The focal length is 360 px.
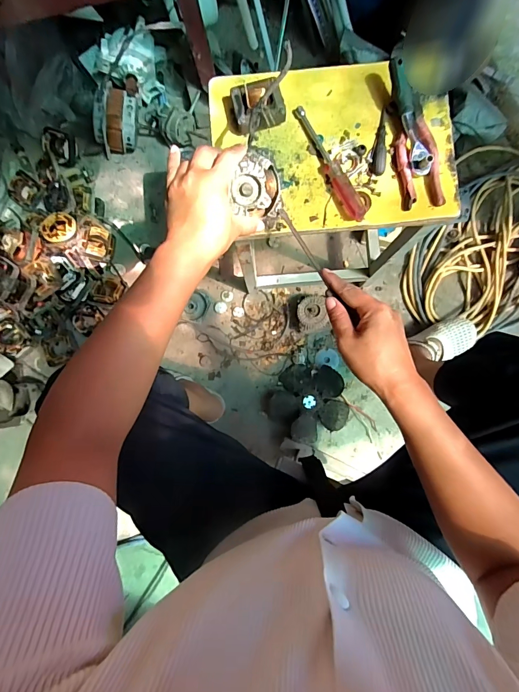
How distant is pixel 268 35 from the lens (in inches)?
32.97

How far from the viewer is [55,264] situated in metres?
0.84

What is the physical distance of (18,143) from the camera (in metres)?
0.97

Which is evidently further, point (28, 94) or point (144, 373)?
point (28, 94)

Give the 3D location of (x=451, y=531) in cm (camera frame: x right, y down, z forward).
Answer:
(18.8, 18.2, 35.2)

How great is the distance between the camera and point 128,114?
85.9cm

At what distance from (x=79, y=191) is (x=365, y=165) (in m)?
0.74

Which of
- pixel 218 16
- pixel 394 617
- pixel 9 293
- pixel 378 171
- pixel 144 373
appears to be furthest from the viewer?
pixel 218 16

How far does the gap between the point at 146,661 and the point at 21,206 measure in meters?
1.09

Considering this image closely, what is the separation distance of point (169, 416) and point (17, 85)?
0.97 m

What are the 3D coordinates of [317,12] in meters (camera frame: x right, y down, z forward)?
(0.139, -0.804, 0.869)

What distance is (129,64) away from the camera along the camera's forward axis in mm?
851

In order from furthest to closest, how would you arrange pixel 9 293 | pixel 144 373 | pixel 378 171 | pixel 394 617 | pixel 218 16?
pixel 218 16 → pixel 9 293 → pixel 378 171 → pixel 144 373 → pixel 394 617

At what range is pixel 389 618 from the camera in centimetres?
24.0

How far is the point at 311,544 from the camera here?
314mm

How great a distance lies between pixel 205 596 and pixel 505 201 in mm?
1043

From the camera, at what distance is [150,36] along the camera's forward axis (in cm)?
85.2

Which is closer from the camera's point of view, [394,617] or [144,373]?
[394,617]

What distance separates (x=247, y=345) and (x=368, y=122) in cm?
55.0

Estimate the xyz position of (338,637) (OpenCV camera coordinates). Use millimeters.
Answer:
(48, 176, 217)

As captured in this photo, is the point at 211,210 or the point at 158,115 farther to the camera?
the point at 158,115

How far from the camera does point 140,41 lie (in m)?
0.84

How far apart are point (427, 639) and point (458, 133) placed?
1.02 m
